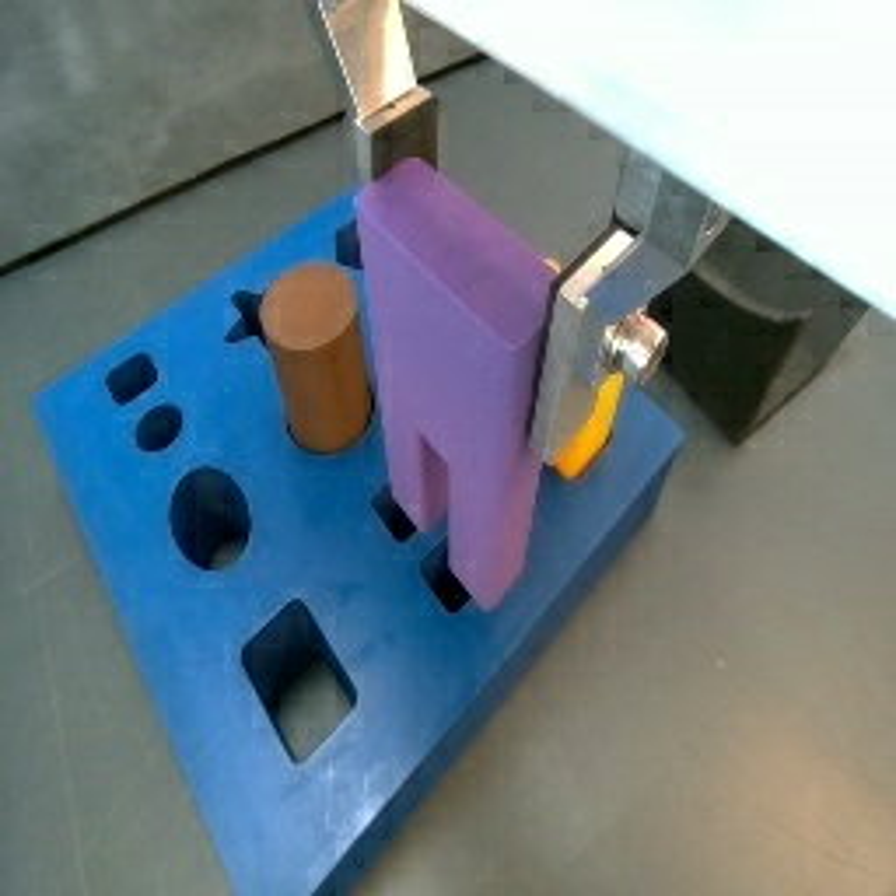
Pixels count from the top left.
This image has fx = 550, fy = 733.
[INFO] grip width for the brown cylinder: 1.4in.
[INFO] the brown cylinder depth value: 8.7in.
